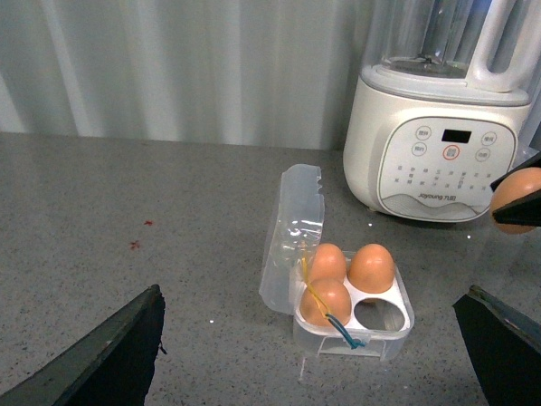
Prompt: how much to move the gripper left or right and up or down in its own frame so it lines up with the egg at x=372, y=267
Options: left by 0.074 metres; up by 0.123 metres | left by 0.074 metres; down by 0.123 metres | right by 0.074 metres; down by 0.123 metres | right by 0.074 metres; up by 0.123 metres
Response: right by 0.074 metres; down by 0.123 metres

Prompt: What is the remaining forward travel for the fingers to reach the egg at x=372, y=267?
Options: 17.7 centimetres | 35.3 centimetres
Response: 17.7 centimetres

